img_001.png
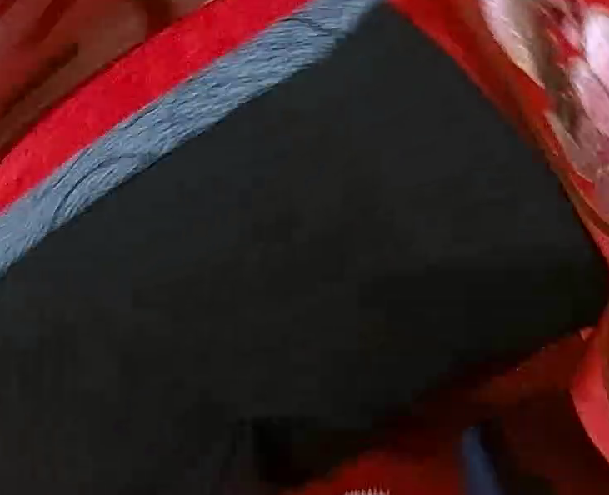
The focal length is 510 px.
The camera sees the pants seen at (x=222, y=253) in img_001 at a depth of 15 centimeters.
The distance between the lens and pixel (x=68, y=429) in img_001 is 15 centimeters.
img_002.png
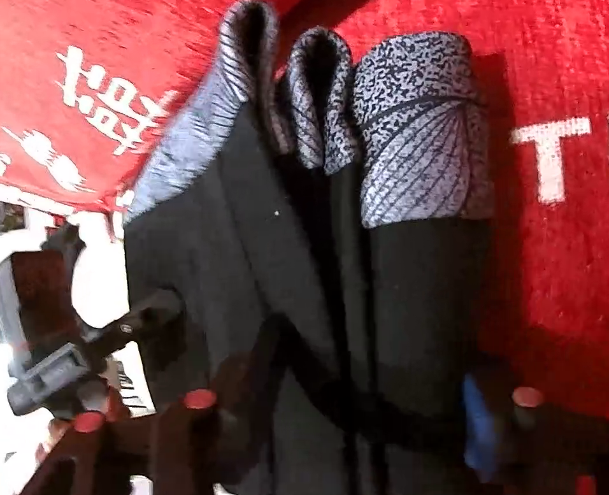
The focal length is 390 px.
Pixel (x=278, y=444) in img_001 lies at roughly 13 centimeters from the camera.
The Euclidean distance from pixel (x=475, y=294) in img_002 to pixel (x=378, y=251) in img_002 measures 3 centimeters.
